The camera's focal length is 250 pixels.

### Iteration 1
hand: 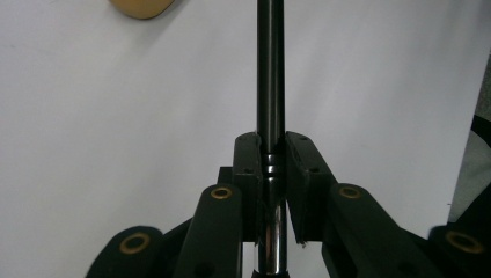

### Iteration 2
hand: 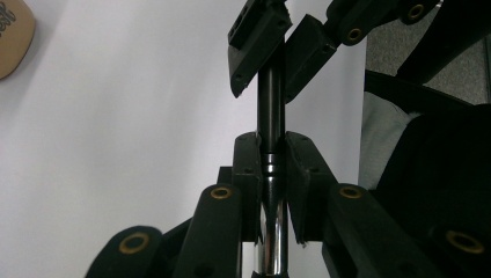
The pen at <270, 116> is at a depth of 9 centimeters.
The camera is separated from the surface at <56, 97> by 21 centimeters.
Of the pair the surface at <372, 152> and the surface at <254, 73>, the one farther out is the surface at <372, 152>.
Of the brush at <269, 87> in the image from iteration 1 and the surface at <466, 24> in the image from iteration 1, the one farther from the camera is the surface at <466, 24> in the image from iteration 1.
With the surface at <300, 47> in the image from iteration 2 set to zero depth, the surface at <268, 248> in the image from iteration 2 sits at -2 centimeters.
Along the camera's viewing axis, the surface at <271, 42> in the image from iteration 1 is 9 centimeters out.
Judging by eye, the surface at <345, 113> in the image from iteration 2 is 22 centimeters from the camera.
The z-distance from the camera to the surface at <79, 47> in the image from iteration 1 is 24 centimeters.
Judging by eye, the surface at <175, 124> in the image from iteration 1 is 21 centimeters from the camera.
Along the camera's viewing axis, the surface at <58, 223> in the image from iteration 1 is 19 centimeters out.
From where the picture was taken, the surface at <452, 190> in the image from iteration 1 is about 19 centimeters away.
